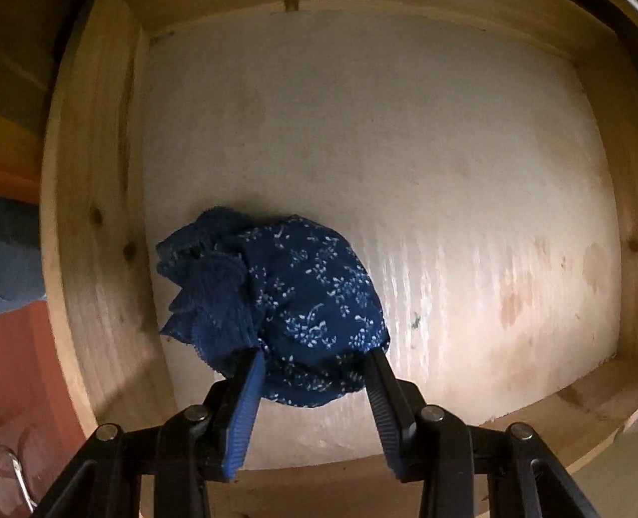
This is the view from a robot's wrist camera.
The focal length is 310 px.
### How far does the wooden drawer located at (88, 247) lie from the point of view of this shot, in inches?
~3.7in

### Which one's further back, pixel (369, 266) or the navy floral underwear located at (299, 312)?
pixel (369, 266)

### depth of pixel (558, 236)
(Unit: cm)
~15.7cm

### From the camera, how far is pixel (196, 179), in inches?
~5.5in

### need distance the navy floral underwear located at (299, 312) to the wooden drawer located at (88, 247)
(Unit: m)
~0.088m

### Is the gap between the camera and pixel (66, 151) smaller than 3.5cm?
no

